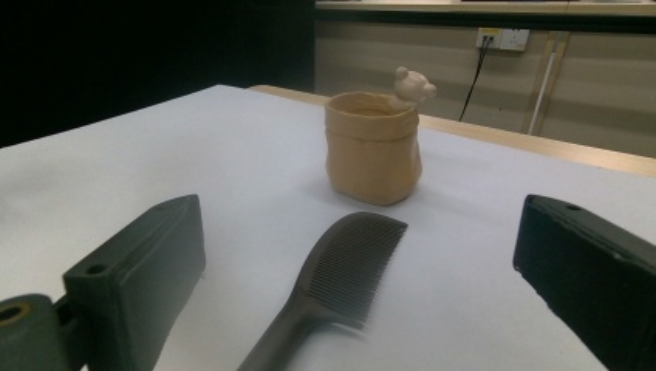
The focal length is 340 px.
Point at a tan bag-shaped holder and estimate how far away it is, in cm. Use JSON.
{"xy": [375, 161], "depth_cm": 26.4}
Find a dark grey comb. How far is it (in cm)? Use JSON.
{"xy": [331, 297], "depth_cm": 20.1}
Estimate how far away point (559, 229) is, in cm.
7.6
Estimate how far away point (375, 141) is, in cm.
25.7
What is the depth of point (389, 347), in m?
0.18
